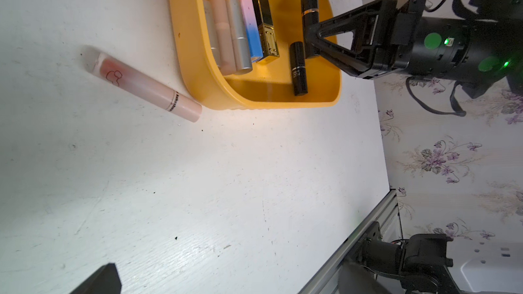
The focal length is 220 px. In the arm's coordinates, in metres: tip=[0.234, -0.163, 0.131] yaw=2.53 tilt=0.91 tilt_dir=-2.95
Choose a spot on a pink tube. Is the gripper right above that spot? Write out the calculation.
Pink tube: at (110, 70)
Going straight down, the gripper lands at: (140, 231)
Error right in the picture ≈ -0.032 m
Error up in the picture ≈ 0.118 m
Picture right, in the arm's axes = (cos(yaw), sin(yaw)) = (cos(2.53), sin(2.53)) = (-0.819, 0.574)
Picture up, in the arm's axes = (-sin(yaw), cos(yaw)) = (-0.574, -0.819)
Move = error right · picture right + error up · picture up = -0.032 · (-0.819, 0.574) + 0.118 · (-0.574, -0.819) = (-0.042, -0.115) m
Target = tip + move = (0.234, -0.163) + (-0.042, -0.115) = (0.192, -0.278) m
Distance to move = √((-0.042)² + (-0.115)²) = 0.122 m
Lined up (within 0.02 m)? 0.122 ≥ 0.02, so no
